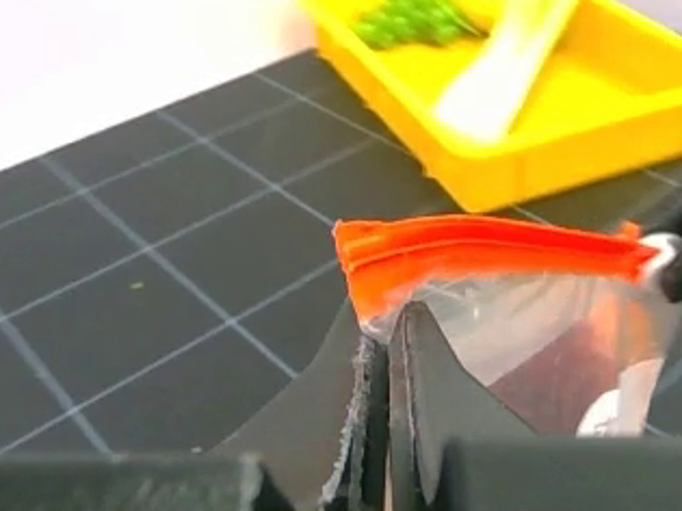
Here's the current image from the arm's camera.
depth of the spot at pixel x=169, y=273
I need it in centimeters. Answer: I'd say 57.7 cm.
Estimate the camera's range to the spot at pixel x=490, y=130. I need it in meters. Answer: About 0.630 m.
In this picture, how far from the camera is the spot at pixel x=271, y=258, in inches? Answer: Its depth is about 22.8 in.
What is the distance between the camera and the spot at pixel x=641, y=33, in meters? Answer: 0.692 m.
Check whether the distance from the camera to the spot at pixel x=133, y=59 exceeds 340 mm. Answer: yes
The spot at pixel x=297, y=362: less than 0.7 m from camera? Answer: yes
